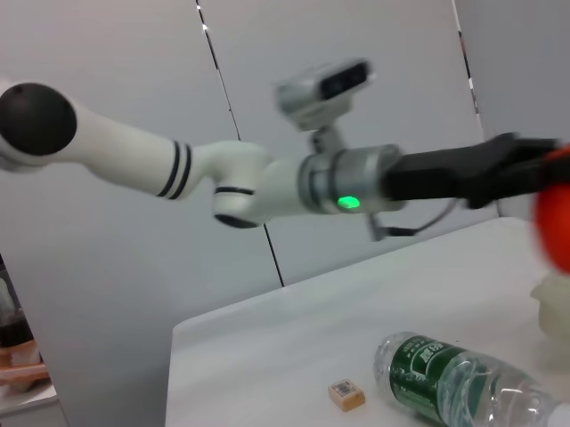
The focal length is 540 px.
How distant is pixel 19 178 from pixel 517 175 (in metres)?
0.700

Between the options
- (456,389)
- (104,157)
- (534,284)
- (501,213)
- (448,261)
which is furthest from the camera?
(501,213)

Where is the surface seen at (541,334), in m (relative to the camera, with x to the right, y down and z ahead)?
(0.240, 0.115, 0.521)

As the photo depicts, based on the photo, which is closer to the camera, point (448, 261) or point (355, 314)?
point (355, 314)

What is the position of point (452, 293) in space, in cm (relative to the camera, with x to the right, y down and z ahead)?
(20.2, 9.8, 67.7)

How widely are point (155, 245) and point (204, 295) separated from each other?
0.115 m

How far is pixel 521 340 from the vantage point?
0.521 m

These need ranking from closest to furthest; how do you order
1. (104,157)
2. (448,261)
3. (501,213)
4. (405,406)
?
(405,406) < (104,157) < (448,261) < (501,213)

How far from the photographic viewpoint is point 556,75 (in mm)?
725

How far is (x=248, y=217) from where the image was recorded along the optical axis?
57.2 centimetres

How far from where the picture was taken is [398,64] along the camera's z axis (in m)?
0.884

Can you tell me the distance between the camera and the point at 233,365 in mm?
643

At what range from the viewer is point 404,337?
1.501 ft

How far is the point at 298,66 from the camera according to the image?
0.857 meters

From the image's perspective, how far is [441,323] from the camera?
60.3cm

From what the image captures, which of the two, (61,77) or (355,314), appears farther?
(61,77)

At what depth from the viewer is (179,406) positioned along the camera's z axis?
579 millimetres

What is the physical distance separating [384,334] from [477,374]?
236mm

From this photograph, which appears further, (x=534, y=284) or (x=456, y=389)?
(x=534, y=284)

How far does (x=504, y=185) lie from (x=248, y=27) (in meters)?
0.549

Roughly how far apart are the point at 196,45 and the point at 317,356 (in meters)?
0.504

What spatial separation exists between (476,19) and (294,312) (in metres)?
0.532

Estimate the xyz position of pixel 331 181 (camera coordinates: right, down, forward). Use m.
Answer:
(0.038, -0.030, 0.500)
